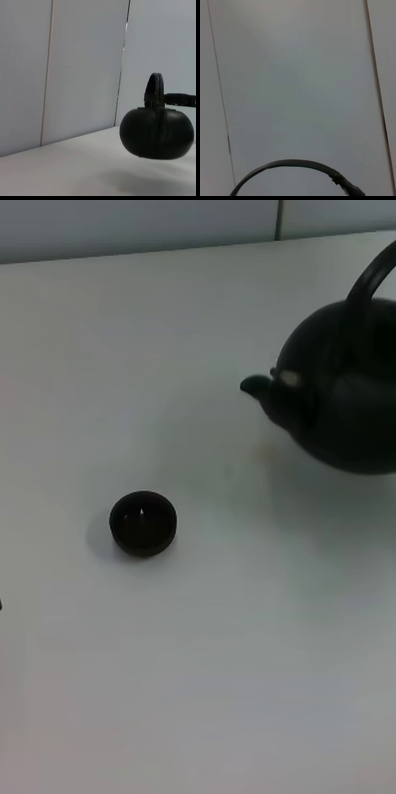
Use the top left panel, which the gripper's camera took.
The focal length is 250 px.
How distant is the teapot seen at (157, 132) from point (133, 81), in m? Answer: I'd say 0.573 m.
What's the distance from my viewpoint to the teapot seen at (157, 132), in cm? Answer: 39.2 cm, roughly.
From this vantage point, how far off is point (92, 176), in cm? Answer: Its depth is about 49.6 cm.
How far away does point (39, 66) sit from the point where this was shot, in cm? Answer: About 59.8 cm.
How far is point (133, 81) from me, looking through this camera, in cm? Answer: About 95.1 cm from the camera.
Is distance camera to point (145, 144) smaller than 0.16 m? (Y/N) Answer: N
